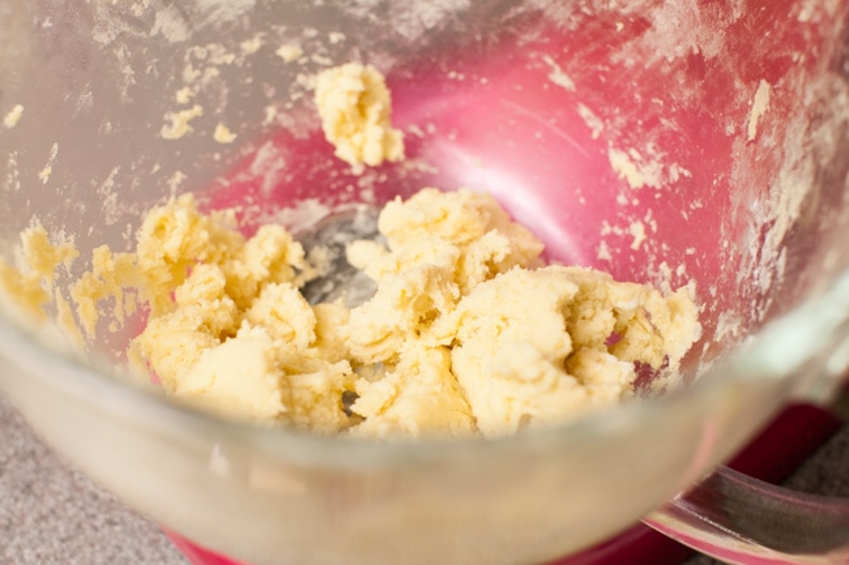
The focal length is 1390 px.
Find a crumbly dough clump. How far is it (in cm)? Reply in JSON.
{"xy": [358, 115], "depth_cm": 39.3}
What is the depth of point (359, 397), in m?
0.334
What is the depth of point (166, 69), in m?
0.364
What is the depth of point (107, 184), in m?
0.354
